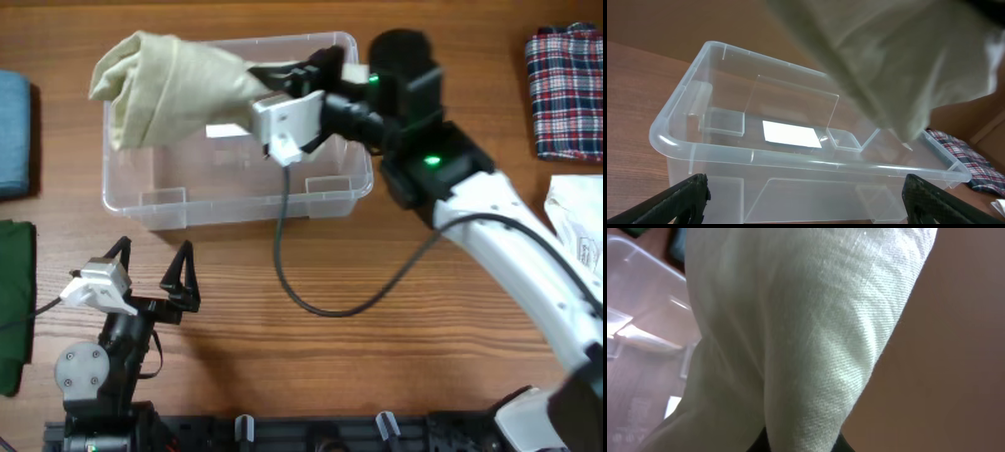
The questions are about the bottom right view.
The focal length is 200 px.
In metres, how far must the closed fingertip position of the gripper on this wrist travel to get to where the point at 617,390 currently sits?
0.341

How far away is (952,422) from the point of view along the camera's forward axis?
0.330 metres

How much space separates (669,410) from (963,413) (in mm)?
492

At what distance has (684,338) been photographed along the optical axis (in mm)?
400

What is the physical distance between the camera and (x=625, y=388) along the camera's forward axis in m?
0.302

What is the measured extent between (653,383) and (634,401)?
0.124 feet

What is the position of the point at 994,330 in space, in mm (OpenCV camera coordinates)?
(324, -15, 340)

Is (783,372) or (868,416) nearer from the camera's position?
(783,372)

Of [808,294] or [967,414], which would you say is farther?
[967,414]

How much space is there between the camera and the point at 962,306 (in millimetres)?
378

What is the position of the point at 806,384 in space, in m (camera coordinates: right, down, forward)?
(0.001, 0.015, 0.067)

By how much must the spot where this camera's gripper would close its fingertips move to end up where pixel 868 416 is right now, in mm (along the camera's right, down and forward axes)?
(132, 123, 317)

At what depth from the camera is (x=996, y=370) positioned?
0.320 m

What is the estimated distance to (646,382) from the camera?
0.328m

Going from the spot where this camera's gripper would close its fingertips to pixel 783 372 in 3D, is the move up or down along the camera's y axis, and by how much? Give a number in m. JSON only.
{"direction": "up", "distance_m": 0.024}

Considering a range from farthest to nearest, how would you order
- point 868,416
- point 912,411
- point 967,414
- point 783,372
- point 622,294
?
point 868,416
point 912,411
point 967,414
point 622,294
point 783,372

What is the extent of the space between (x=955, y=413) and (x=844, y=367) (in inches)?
14.58

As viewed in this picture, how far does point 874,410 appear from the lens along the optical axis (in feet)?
1.344

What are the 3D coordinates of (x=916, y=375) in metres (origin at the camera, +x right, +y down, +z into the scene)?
(0.217, 0.069, 0.388)

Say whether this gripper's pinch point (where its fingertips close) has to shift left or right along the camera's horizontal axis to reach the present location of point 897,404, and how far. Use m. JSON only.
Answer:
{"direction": "right", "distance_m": 0.180}

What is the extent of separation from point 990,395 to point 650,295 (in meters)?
0.546

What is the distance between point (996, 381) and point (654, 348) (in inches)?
22.60

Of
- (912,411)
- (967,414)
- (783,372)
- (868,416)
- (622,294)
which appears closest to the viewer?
(783,372)

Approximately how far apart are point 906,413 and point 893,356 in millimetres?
116

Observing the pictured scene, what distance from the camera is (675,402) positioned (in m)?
0.354

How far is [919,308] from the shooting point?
16.65 inches

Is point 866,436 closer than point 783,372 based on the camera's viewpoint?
No
